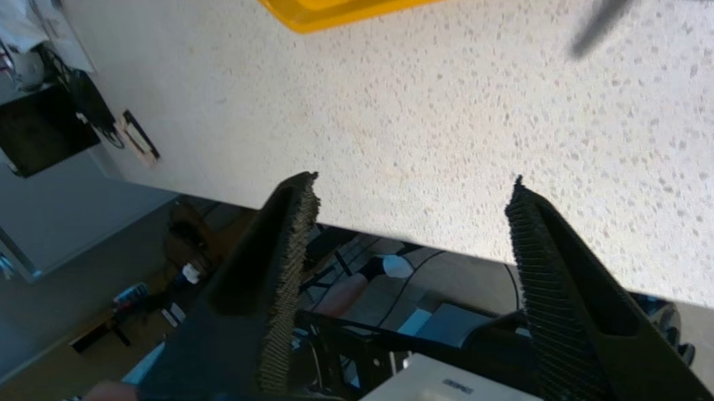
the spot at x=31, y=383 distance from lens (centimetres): 137.3
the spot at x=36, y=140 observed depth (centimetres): 74.9
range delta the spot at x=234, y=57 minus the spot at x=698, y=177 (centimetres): 18.3
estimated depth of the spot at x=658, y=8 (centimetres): 18.5
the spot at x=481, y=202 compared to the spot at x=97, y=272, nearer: spot at x=481, y=202
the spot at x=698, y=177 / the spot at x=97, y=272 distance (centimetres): 171.3
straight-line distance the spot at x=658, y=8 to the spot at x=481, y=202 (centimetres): 15.7
